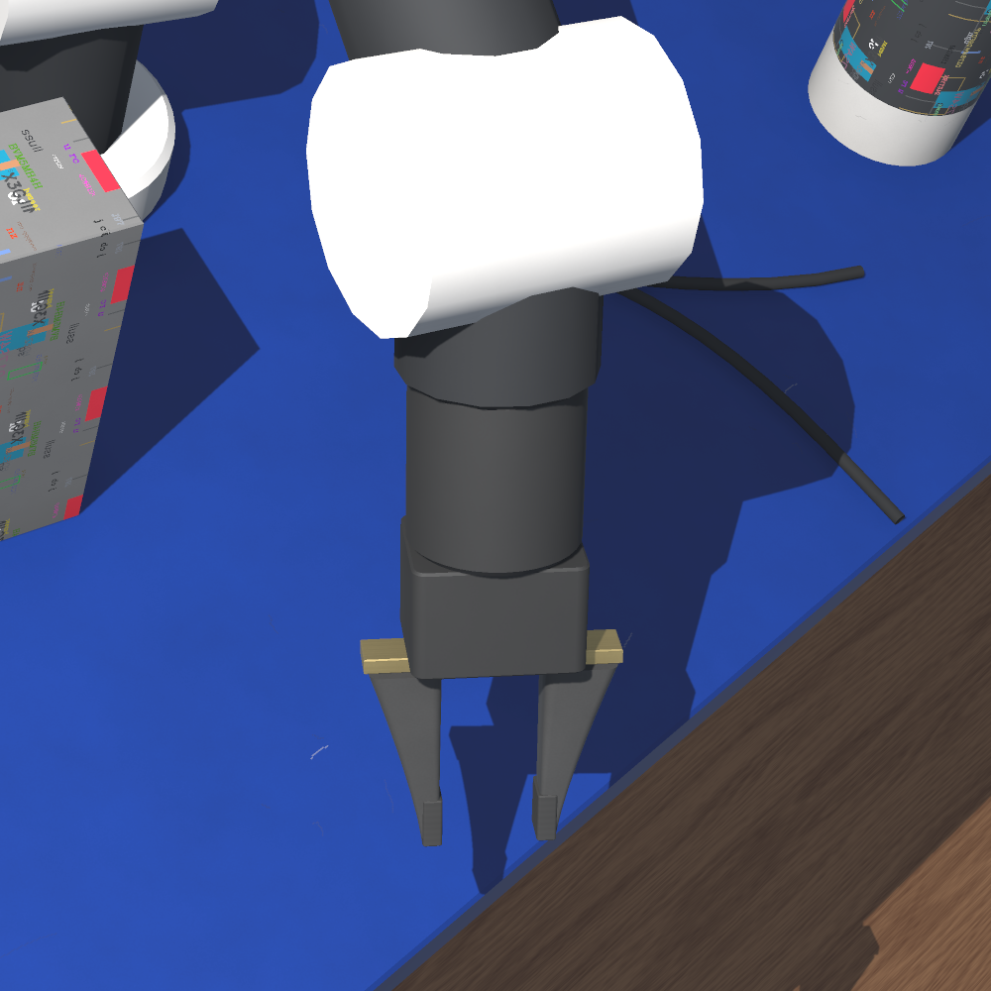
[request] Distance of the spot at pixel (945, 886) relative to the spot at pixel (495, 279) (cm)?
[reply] 152.4
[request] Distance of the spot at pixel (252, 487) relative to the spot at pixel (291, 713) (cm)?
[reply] 12.0
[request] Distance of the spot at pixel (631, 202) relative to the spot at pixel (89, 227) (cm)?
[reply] 25.1
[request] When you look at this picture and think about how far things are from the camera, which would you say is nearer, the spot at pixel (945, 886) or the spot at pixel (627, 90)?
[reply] spot at pixel (627, 90)
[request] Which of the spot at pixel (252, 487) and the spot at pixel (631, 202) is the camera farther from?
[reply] spot at pixel (252, 487)
